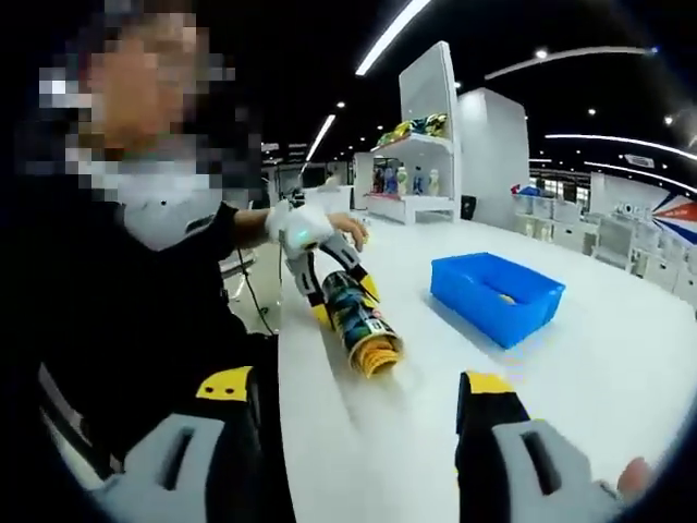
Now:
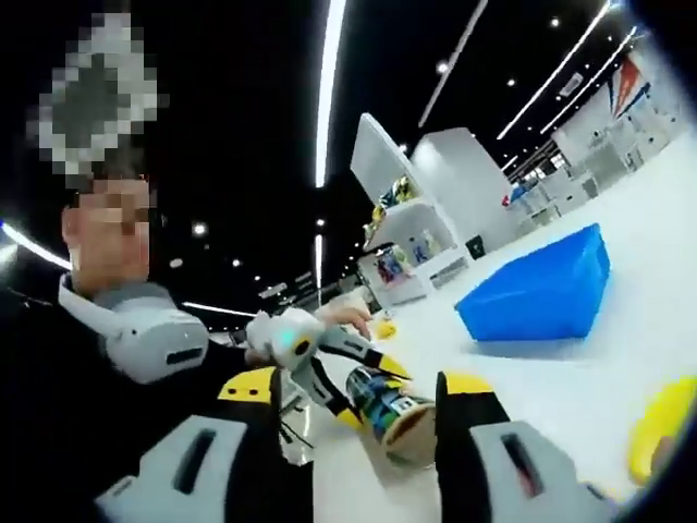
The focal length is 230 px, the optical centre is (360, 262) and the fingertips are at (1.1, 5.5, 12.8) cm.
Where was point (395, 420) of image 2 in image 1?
[367, 336]
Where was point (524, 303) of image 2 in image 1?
[482, 301]
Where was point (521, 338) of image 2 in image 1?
[465, 318]
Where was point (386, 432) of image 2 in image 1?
[356, 342]
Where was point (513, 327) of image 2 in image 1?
[465, 308]
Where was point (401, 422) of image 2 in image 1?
[370, 338]
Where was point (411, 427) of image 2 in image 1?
[377, 347]
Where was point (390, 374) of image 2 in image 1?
[365, 291]
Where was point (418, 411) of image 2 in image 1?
[385, 335]
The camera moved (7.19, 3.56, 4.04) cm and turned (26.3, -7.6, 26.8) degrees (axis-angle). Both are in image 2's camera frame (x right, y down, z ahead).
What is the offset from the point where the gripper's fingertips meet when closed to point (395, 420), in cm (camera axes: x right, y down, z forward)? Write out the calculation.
Match in image 1: (367, 336)
Lens distortion: large, but it has little effect on this depth
Corrected for the turn = (367, 336) rotated by (-26.3, 7.6, -26.8) degrees = (479, 459)
Parallax in x = 479 − 395 = 84 px
Pixels from centre = 479 − 360 = 119 px
Depth = (focal length × move right − pixels from centre × move ahead) / parallax = (230 × 7.19 − 119 × 4.04) / 84 = (1653.7 − 480.76) / 84 = 1172.94 / 84 = 14.0 cm
Right of the camera ≈ 2.6 cm
Down from the camera ≈ 11.7 cm
Offset = (right, down, depth) − fingertips = (2.6, 11.7, 14.0) − (1.1, 5.5, 12.8) = (1.5, 6.2, 1.2) cm
Would closing now pinch that exact spot? no
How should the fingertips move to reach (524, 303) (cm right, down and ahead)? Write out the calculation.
Match in image 1: (482, 301)
Lens distortion: too large to triangulate
Estimated depth ≈ 21.5 cm
Right of the camera ≈ 19.0 cm
Down from the camera ≈ 4.7 cm
Offset = (right, down, depth) − fingertips = (19.0, 4.7, 21.5) − (1.1, 5.5, 12.8) = (17.9, -0.8, 8.7) cm
Would closing now pinch that exact spot? no
